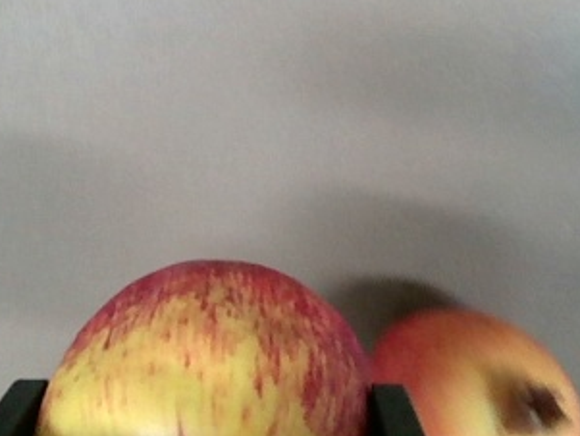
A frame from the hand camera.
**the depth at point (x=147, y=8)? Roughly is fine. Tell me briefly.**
Close to 269 millimeters.

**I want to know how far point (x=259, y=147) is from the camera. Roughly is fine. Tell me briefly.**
It's roughly 284 millimeters from the lens.

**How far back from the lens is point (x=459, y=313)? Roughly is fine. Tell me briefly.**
271 millimeters, roughly.

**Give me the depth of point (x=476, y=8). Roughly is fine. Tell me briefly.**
Roughly 269 millimeters from the viewpoint.

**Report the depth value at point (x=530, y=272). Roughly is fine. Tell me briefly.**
Maybe 297 millimeters.

